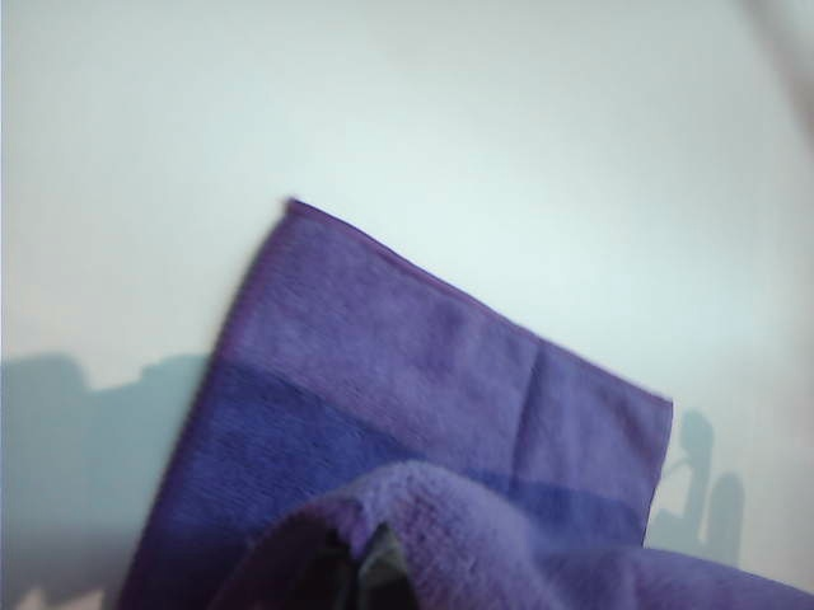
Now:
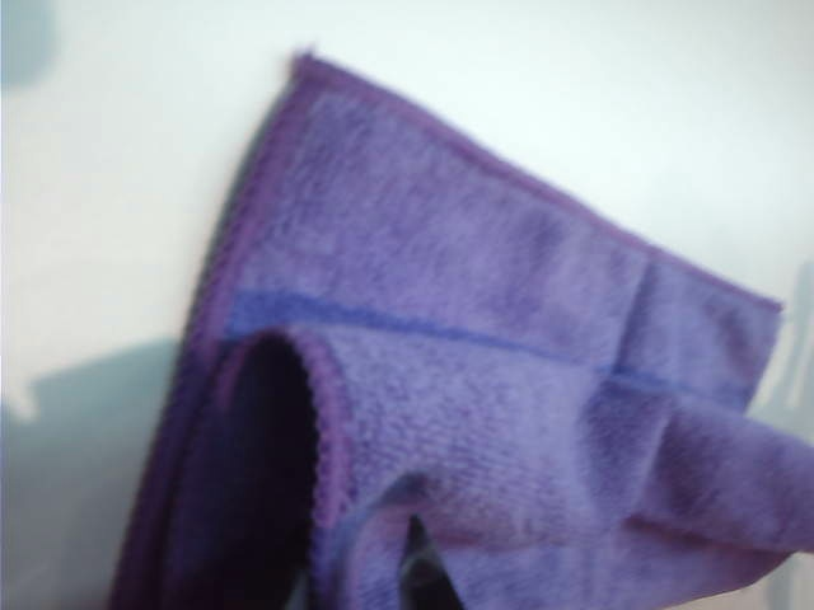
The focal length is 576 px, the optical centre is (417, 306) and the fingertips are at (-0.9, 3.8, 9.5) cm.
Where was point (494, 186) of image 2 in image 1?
[411, 282]
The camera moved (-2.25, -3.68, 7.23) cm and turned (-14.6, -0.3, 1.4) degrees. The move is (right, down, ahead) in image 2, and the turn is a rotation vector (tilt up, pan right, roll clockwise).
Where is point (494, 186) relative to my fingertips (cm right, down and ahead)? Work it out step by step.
Same point in image 1: (411, 282)
Lens distortion: small
Corrected for the turn = (411, 282) rotated by (14.6, 0.3, -1.4) degrees = (411, 130)
Disparity in x = 411 - 494 = -83 px
Pixels from centre = 411 - 417 = -6 px
Depth = (focal length * move right - pixels from centre * move ahead) / disparity = (576 * (-2.25) - (-6) * 7.23) / (-83) = (-1296 - (-43.38)) / (-83) = -1252.62 / (-83) = 15.1 cm
Right of the camera = (x - centre x) * depth / focal length = (494 - 417) * 15.1 / 576 = 2.0 cm
Down from the camera = (y - centre y) * depth / focal length = (186 - 306) * 15.1 / 576 = -3.1 cm
Offset = (right, down, depth) - fingertips = (2.0, -3.1, 15.1) - (-0.9, 3.8, 9.5) = (2.9, -6.9, 5.6) cm
Is that point where the fingertips would close? no
